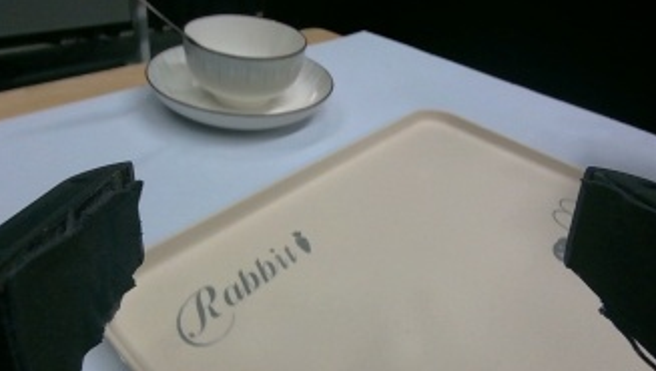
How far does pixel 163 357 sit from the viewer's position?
0.667 ft

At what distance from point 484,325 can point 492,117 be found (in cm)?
30.7

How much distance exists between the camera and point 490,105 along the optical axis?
20.69 inches

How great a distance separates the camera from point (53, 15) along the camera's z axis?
58.69 inches

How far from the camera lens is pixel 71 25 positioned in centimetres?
155.5

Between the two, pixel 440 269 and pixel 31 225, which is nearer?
pixel 31 225

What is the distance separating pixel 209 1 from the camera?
243.1 cm

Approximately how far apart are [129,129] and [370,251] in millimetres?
232

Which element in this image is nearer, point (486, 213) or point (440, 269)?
point (440, 269)

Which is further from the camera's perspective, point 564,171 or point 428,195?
point 564,171

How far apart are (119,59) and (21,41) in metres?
0.41

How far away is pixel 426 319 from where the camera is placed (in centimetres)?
24.9

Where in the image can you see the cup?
[245, 55]

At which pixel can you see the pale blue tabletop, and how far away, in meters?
[9, 173], 0.295 meters

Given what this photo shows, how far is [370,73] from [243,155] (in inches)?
10.37

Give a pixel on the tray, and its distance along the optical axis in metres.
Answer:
(410,263), 0.284 metres

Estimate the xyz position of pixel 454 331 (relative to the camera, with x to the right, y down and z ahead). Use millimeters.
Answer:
(69, 80, 246)

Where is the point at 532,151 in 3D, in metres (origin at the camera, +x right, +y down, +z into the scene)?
(0.194, -0.033, 0.417)

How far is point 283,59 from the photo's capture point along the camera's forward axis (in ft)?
1.19

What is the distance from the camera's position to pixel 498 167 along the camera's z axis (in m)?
0.40
